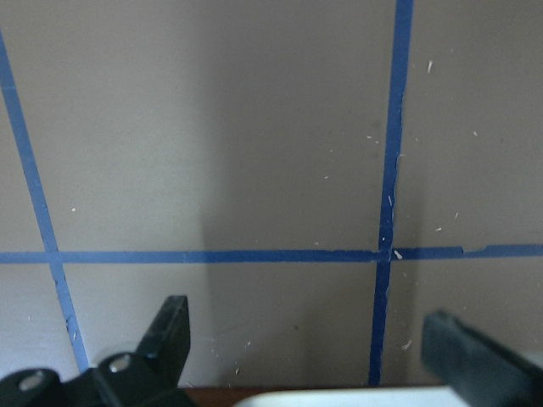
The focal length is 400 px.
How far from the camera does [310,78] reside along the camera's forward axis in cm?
23.8

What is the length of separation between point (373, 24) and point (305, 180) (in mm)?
101

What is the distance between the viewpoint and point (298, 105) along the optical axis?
9.63 inches

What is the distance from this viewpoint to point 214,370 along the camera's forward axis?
32.5 cm

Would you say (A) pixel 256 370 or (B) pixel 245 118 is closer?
(B) pixel 245 118

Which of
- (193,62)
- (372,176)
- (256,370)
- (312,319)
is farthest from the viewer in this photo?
(256,370)

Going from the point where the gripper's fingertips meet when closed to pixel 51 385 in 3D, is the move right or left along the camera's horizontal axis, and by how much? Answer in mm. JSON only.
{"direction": "left", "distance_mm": 64}

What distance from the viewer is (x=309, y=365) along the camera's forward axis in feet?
1.050

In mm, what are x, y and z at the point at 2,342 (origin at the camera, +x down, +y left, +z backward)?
(114, 225, -322)

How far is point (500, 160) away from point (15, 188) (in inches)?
12.72

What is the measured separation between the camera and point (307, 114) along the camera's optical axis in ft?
0.808

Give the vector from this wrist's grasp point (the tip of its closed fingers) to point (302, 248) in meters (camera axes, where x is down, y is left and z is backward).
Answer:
(-0.006, -0.006, -0.122)

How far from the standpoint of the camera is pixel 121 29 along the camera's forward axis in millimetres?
232

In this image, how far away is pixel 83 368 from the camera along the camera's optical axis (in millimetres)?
329

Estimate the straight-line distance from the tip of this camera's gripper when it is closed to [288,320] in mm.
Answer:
154

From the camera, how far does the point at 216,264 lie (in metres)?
0.288

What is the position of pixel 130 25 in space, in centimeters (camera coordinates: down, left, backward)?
(-10.4, 8.6, -23.0)

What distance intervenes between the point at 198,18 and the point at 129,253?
16.6 centimetres

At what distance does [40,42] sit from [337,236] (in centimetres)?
22.3

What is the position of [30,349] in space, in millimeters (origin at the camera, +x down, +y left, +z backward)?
(121, 204, -324)

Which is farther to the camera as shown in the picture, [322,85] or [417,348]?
[417,348]

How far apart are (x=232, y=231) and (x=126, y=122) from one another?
0.326ft

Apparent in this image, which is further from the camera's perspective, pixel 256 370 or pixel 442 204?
pixel 256 370

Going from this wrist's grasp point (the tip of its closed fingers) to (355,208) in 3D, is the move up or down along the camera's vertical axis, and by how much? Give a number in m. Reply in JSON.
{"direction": "up", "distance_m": 0.035}

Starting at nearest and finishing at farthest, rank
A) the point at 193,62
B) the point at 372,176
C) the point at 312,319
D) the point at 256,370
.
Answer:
the point at 193,62 < the point at 372,176 < the point at 312,319 < the point at 256,370

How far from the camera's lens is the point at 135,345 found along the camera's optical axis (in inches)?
12.51
